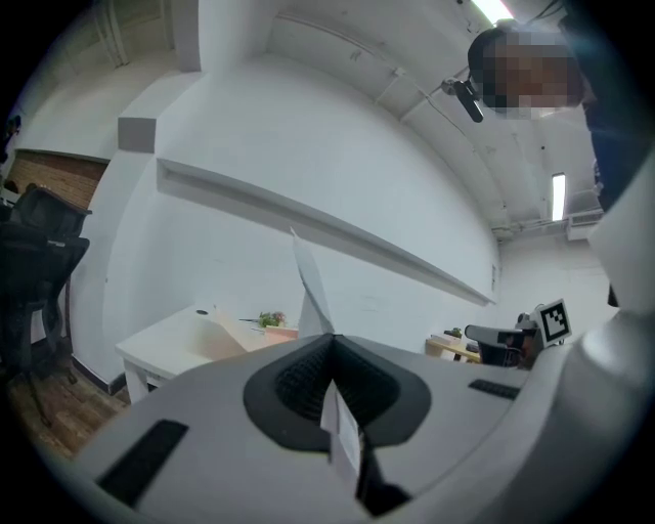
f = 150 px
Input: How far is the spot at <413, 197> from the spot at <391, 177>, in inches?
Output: 11.7
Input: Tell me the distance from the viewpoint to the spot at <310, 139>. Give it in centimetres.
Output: 88.3
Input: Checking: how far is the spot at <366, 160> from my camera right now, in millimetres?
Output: 1064
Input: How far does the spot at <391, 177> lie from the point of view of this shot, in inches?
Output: 45.5
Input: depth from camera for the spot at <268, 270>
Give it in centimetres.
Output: 89.1
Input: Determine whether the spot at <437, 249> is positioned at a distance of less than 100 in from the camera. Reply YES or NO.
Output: YES
